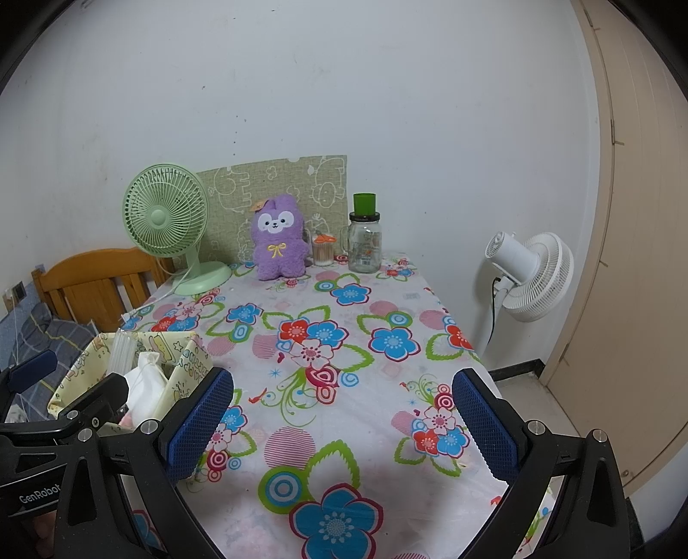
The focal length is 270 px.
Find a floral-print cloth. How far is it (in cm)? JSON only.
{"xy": [342, 449], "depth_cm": 25.4}
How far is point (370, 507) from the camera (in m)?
0.192
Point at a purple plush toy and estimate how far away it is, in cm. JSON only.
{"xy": [280, 251], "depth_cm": 61.1}
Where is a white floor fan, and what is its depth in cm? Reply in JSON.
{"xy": [536, 268], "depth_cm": 60.9}
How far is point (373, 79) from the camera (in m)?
0.532
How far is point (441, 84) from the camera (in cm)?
53.6
